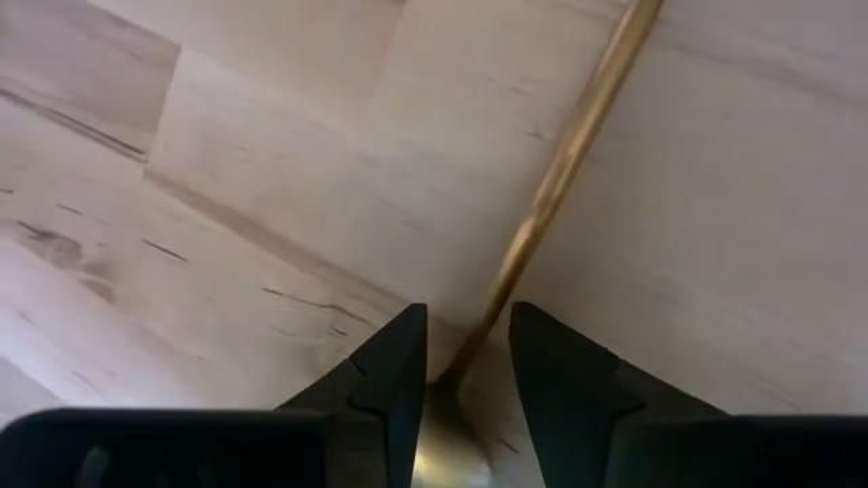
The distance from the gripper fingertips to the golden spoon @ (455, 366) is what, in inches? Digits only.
0.5
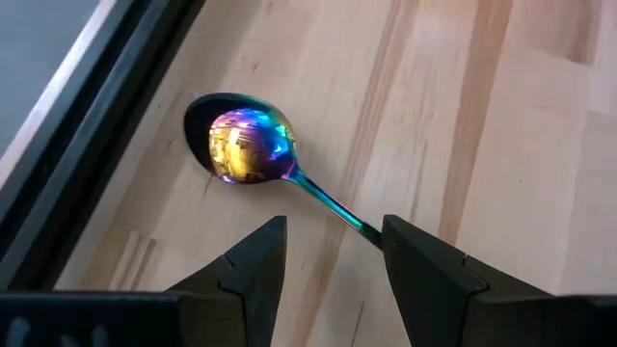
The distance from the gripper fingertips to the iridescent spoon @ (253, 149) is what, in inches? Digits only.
1.6
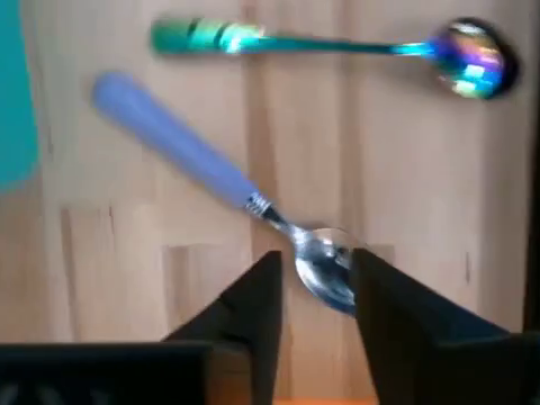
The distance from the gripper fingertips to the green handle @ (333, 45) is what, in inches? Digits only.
4.1
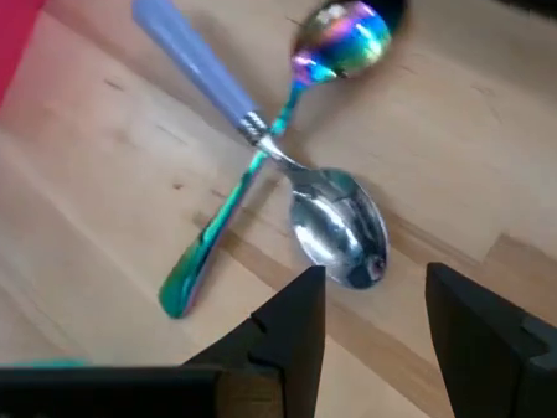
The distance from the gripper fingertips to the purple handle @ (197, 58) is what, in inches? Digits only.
4.8
